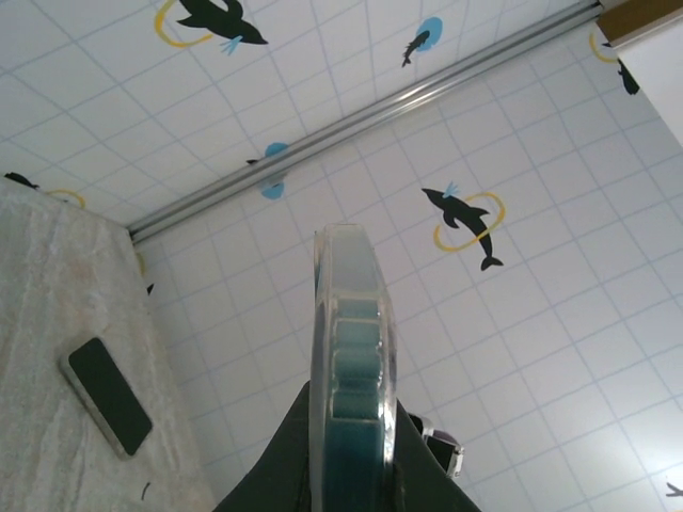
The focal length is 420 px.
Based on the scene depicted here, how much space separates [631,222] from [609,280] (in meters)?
0.106

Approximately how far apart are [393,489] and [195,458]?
0.684 meters

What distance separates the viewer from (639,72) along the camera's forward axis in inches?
46.15

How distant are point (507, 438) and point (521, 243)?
0.320 metres

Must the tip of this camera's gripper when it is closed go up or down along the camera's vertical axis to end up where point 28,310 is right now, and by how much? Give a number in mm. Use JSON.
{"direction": "down", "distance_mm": 26}

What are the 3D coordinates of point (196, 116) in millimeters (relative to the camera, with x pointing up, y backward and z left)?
(206, -607, 209)

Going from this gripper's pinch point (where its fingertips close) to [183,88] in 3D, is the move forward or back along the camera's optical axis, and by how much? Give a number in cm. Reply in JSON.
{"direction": "forward", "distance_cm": 45.0}

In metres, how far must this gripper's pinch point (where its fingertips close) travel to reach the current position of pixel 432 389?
0.643

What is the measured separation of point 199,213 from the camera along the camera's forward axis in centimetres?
80.2

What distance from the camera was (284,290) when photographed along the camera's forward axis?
2.489ft

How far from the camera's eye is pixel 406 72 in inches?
28.37

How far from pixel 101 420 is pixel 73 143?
0.357m

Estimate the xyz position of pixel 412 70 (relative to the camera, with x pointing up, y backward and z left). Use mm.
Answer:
(327, -728, -126)

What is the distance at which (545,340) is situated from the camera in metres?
0.681

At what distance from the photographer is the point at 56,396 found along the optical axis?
448mm

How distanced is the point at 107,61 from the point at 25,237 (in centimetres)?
23.6

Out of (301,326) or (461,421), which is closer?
(461,421)

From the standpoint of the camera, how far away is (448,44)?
69.9 centimetres

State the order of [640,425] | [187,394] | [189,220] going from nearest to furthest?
[640,425]
[187,394]
[189,220]

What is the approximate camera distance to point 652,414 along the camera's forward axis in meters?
0.640

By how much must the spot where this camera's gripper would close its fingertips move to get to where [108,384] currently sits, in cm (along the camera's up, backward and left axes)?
(-12.3, -41.7, 28.8)

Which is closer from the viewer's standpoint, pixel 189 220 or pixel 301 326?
pixel 301 326

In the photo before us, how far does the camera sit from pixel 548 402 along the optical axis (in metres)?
0.664

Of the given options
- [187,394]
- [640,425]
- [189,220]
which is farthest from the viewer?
[189,220]

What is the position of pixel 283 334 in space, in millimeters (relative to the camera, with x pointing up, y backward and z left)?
(-135, -744, 101)

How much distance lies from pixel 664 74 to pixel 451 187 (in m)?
0.946

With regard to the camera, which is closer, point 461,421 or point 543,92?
point 461,421
